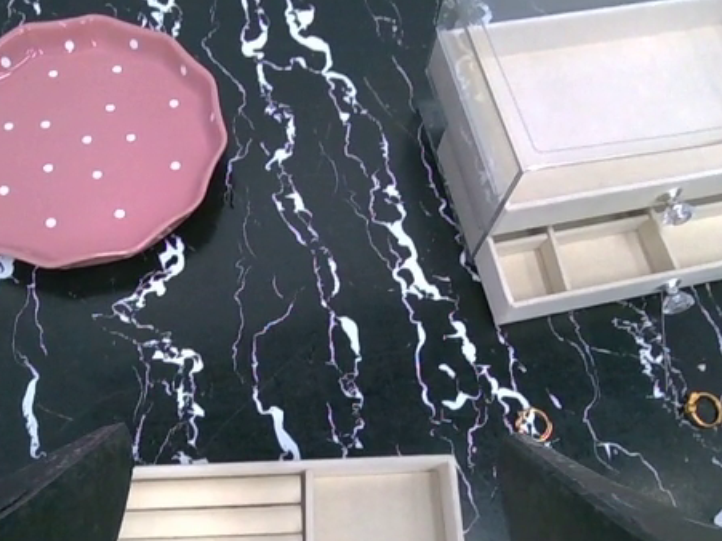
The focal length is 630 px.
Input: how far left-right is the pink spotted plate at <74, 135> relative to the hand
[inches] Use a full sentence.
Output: The sideways correction needed to align the end effector with the pink spotted plate at <74, 135> is 6.7 inches left.
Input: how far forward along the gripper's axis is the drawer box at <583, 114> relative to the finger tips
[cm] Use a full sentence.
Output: The approach depth from the fingertips to the drawer box at <583, 114> is about 24.0 centimetres.
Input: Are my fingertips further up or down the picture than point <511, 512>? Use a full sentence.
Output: The fingertips are further up in the picture.
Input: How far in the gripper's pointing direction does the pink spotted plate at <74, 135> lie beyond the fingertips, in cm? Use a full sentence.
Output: Counting only the direction the gripper points, the pink spotted plate at <74, 135> is ahead of the jaw tips by 30.8 centimetres.
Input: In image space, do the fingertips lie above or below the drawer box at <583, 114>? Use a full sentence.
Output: In the photo, the fingertips are below the drawer box at <583, 114>.
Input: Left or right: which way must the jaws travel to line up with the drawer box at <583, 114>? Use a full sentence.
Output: With the gripper as reference, the drawer box at <583, 114> sits to the right.
